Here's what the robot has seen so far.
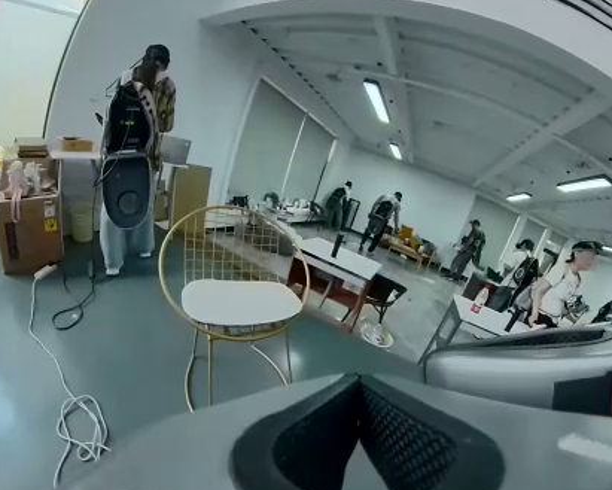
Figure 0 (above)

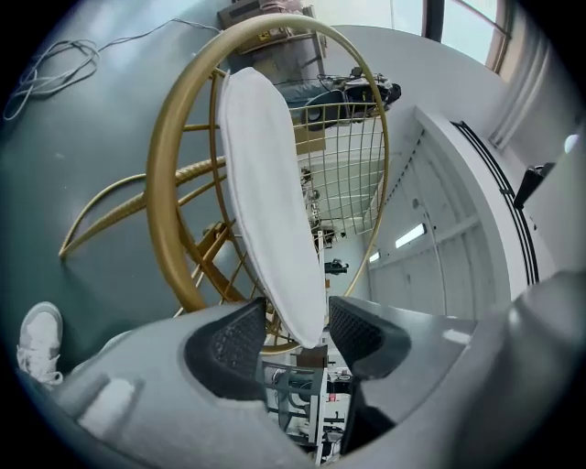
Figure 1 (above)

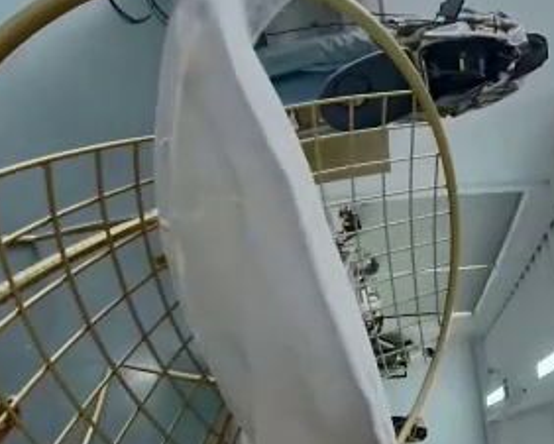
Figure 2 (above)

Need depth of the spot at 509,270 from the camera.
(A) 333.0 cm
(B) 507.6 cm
A
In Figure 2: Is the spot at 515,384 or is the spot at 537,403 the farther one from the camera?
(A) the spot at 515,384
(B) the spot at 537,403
A
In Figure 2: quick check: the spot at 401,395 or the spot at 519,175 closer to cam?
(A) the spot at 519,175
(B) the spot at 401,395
A
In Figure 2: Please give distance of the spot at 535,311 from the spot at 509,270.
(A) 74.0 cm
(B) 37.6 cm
A
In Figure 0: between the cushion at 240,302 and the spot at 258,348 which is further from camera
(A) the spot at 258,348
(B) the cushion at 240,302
A
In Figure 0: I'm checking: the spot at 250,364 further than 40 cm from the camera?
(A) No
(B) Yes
B
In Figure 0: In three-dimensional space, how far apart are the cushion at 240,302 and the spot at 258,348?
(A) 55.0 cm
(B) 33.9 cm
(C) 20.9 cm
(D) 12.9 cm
A
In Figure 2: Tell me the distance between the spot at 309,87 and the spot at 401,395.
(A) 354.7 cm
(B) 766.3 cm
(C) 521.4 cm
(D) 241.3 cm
C
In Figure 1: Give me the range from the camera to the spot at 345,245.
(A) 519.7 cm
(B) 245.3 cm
A
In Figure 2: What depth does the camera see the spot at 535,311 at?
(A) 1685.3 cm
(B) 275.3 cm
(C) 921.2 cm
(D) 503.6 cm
B
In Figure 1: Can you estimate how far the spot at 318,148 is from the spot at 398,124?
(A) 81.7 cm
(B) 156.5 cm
B
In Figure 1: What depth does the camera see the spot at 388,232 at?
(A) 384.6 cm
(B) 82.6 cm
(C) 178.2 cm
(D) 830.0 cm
A
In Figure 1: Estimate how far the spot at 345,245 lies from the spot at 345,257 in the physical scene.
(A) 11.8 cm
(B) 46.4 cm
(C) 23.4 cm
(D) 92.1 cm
B
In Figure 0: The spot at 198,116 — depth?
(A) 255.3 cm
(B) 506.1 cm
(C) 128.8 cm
A
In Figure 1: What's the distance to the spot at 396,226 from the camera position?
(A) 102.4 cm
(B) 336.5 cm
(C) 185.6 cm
B
